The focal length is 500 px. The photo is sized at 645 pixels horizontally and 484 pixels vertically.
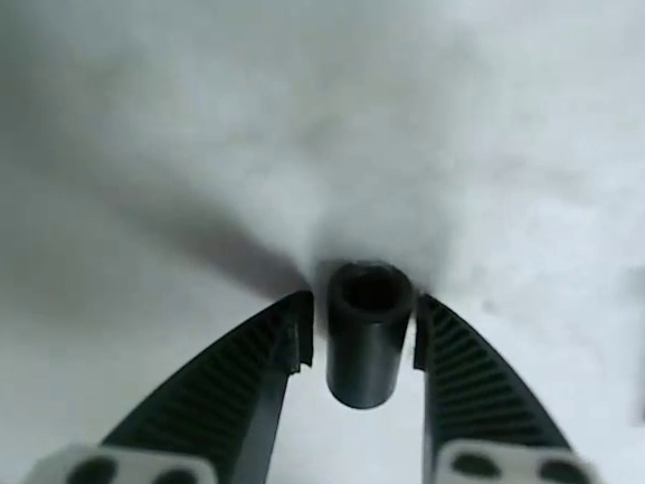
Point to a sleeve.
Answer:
[369, 306]

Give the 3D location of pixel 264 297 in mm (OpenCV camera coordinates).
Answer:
(-17, 16, 146)

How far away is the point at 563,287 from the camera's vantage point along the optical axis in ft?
0.436

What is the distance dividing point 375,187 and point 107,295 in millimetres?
86

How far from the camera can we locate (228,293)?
0.479ft

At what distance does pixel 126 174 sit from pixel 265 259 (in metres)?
0.040

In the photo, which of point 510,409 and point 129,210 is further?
point 129,210

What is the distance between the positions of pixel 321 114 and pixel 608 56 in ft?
0.190

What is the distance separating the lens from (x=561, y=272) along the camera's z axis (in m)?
0.130

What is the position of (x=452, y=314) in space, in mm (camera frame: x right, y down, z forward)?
(30, 17, 116)

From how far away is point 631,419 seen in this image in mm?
164

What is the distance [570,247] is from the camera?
12.4 centimetres

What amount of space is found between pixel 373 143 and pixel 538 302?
6.7 centimetres

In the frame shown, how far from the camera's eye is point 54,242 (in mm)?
138

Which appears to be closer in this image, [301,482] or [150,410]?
[150,410]

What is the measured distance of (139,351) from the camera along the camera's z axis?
6.55 inches

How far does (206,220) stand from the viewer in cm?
13.0

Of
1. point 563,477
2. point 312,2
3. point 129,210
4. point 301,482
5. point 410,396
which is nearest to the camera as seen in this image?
point 563,477
